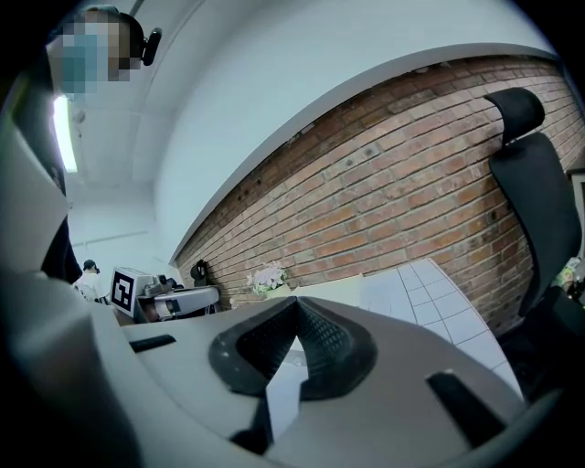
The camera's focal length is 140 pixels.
The distance from the camera to the point at (199,297) is 7 inches.
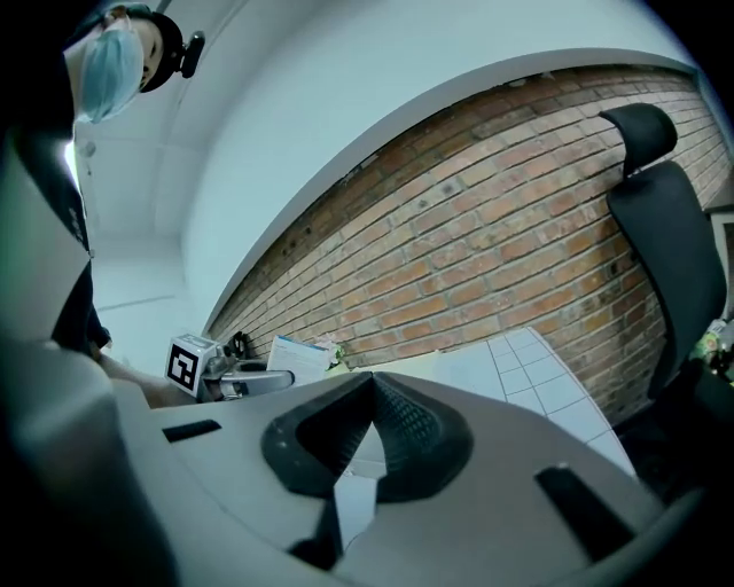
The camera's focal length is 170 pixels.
The distance from the camera to the point at (467,333) is 19 inches.
